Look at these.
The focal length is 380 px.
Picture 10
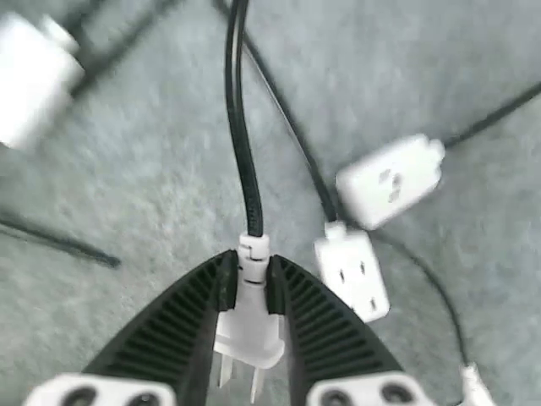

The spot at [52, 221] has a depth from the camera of 202 mm.
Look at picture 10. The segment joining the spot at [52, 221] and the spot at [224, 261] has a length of 132 mm.
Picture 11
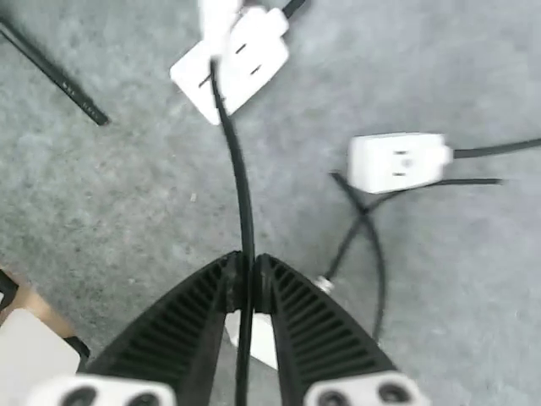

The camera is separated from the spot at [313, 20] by 196 mm.
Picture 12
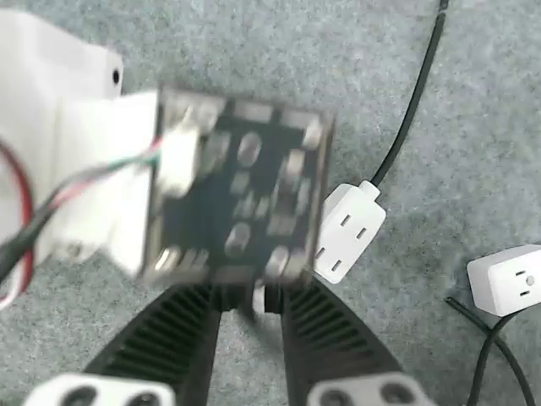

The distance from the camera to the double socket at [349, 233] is 202 mm.
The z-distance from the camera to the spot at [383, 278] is 229 mm.
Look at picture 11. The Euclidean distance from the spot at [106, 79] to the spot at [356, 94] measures 130 mm.
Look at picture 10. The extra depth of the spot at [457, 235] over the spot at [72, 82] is 44 mm.
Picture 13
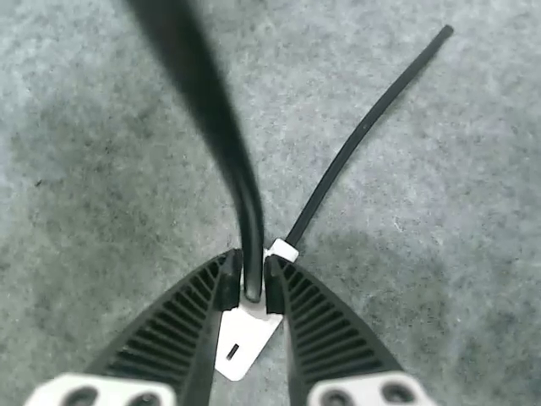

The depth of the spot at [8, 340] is 173 mm.
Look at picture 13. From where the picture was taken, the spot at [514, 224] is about 170 mm away.
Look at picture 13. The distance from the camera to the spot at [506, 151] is 175 mm.
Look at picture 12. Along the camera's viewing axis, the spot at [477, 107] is 228 mm out.
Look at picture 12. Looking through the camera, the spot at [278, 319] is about 224 mm away.
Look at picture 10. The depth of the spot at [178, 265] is 216 mm.
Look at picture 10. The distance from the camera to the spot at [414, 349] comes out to 246 mm.
